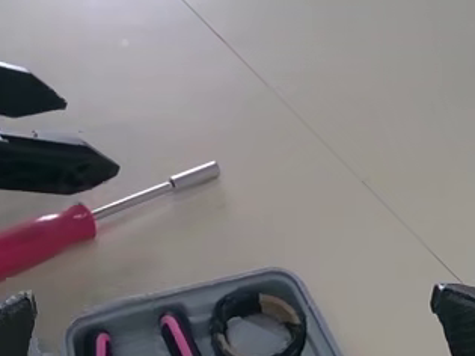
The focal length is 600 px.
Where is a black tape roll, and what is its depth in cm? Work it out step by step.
Location: (246, 302)
Opposite edges: (213, 310), (300, 354)
Span in the image = sqrt((300 - 213)^2 + (354 - 310)^2) = 97 px
Actual span ≈ 4.5 cm
Depth = focal length * actual span / span in the image = 600 * 4.5 / 97 = 27.8 cm
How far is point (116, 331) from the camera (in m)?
0.282
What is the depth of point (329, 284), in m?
0.309
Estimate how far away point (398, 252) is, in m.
0.324
